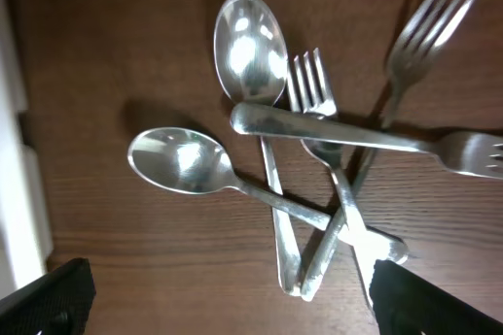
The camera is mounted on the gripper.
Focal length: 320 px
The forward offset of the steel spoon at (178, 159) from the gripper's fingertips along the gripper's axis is 10.7 centimeters.
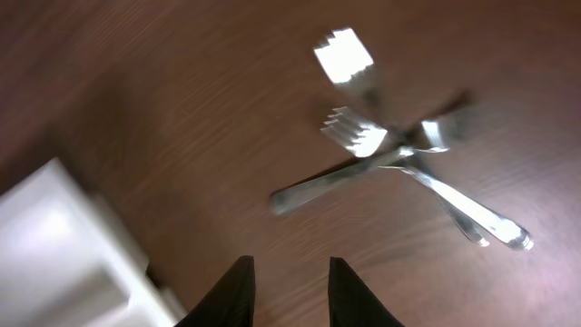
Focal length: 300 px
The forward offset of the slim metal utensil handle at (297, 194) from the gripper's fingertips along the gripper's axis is 14.2 centimeters.
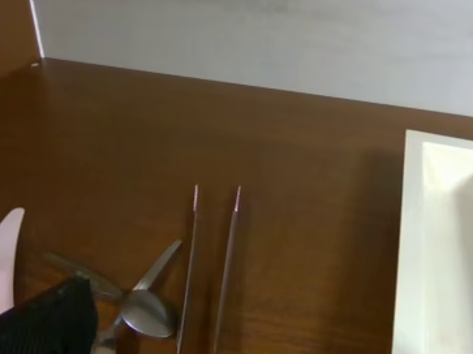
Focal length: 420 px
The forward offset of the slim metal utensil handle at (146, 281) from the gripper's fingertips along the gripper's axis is 16.3 centimeters.
